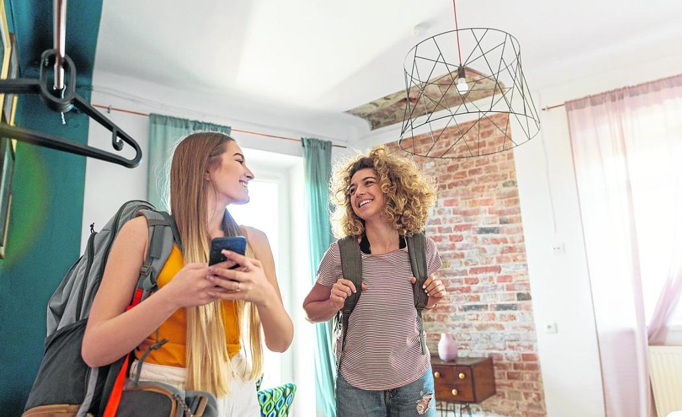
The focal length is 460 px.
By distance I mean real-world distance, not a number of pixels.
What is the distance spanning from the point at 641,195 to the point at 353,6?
2413mm

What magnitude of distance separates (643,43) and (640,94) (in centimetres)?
37

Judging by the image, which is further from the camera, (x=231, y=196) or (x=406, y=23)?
(x=406, y=23)

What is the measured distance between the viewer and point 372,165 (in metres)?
1.93

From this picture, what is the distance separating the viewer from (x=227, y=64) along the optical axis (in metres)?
3.38

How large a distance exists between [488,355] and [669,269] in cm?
144

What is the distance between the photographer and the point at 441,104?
4.05m

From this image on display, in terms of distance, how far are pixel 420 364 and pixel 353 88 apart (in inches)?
110

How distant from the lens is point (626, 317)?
3.07 m

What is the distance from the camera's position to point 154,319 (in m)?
0.81

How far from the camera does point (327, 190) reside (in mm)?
4420

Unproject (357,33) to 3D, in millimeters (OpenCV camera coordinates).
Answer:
(110, -1144, 3053)

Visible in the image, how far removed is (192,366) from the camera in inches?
33.8

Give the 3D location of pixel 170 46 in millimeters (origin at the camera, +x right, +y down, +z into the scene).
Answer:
(-1116, -1059, 3113)

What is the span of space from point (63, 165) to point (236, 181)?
2278 mm

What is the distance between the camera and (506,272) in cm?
365

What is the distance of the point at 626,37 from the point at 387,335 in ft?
9.75

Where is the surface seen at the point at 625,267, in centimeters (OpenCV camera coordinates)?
(199, 41, 312)

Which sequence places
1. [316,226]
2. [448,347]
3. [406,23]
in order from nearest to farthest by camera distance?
1. [406,23]
2. [448,347]
3. [316,226]

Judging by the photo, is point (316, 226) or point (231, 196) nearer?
point (231, 196)

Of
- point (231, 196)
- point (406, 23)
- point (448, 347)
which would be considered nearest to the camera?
point (231, 196)

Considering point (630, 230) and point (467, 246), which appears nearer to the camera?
point (630, 230)

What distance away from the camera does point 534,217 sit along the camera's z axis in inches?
140
